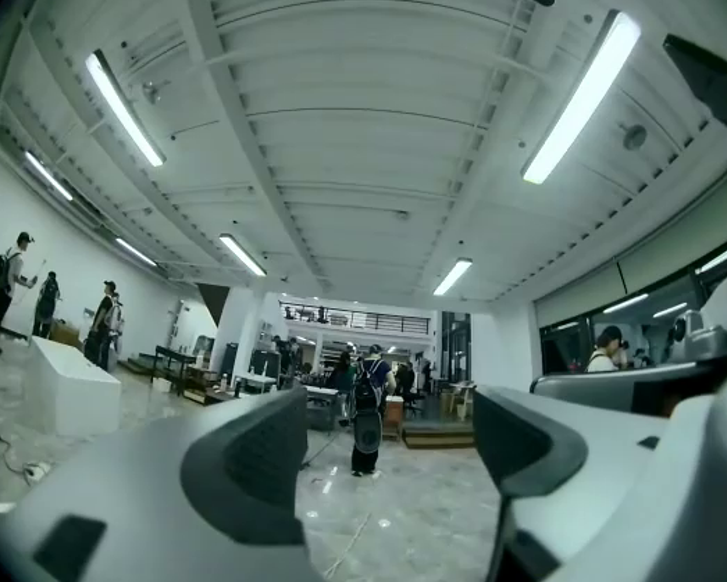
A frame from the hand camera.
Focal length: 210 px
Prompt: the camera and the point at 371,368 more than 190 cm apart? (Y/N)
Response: Y

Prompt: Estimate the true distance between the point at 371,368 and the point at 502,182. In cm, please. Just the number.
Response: 243.9

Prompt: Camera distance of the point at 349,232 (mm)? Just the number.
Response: 2706

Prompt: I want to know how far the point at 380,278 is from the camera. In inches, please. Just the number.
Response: 154.1

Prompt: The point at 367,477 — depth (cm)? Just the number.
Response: 201.8

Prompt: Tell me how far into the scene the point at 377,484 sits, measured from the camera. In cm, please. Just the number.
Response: 185.6

